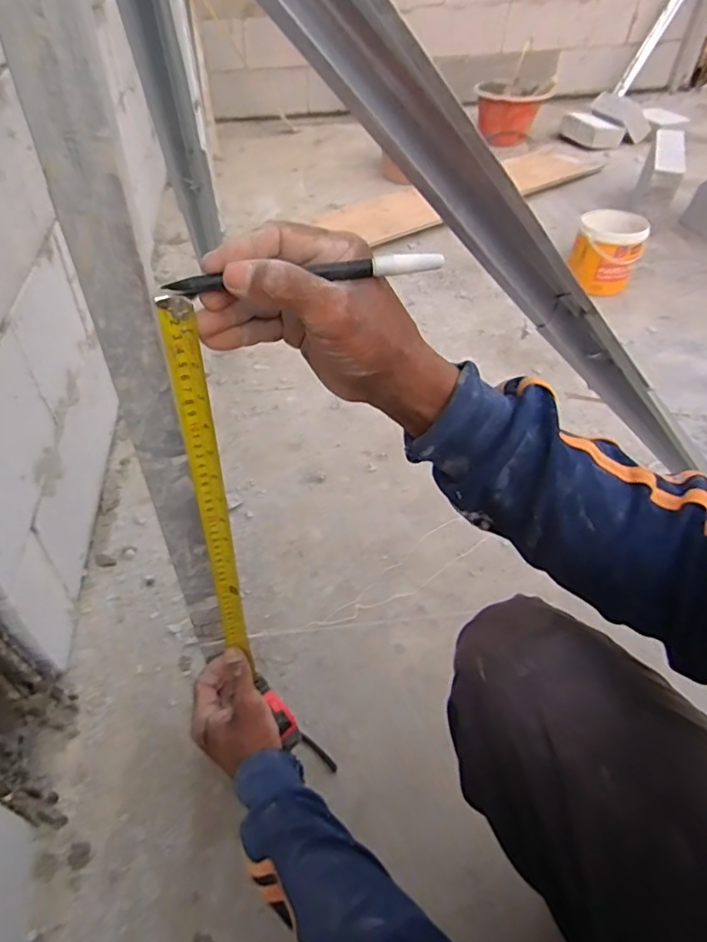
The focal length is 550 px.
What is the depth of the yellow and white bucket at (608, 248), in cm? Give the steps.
Endpoints: (620, 210), (591, 297)
Physical span ≈ 23.7 cm
Apparent span = sqrt((620 - 591)^2 + (297 - 210)^2) = 92 px
Depth = focal length * physical span / apparent span = 550 * 23.7 / 92 = 141.7 cm
